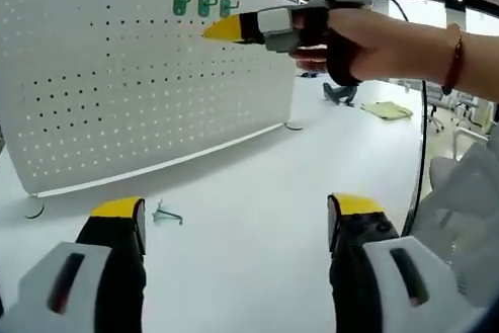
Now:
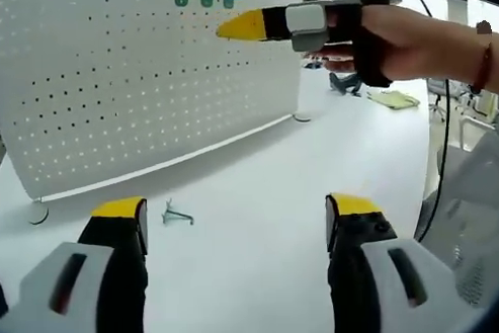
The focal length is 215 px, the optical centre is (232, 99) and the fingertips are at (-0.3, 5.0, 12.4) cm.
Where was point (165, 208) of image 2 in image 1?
[157, 208]
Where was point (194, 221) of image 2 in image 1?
[183, 221]
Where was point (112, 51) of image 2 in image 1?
[112, 56]
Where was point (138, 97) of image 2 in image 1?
[134, 101]
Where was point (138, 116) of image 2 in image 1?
[134, 119]
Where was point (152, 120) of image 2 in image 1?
[147, 124]
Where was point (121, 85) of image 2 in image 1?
[119, 89]
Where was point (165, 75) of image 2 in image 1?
[161, 81]
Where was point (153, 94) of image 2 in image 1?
[149, 99]
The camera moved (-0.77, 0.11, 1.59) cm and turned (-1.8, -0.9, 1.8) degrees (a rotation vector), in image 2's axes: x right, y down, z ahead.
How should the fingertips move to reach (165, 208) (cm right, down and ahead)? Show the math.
In image 1: (157, 208)
Lens distortion: too large to triangulate
Estimated depth ≈ 28.2 cm
Right of the camera ≈ -10.1 cm
Down from the camera ≈ 16.6 cm
From the fingertips = (right, down, depth) − fingertips = (-10.1, 16.6, 28.2) − (-0.3, 5.0, 12.4) = (-9.8, 11.6, 15.8) cm
Between the fingers? no
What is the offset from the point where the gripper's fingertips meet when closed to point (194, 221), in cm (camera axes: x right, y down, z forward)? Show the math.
In image 1: (183, 221)
Lens distortion: too large to triangulate
Estimated depth ≈ 26.6 cm
Right of the camera ≈ -5.4 cm
Down from the camera ≈ 17.4 cm
From the fingertips = (right, down, depth) − fingertips = (-5.4, 17.4, 26.6) − (-0.3, 5.0, 12.4) = (-5.1, 12.4, 14.2) cm
Between the fingers? no
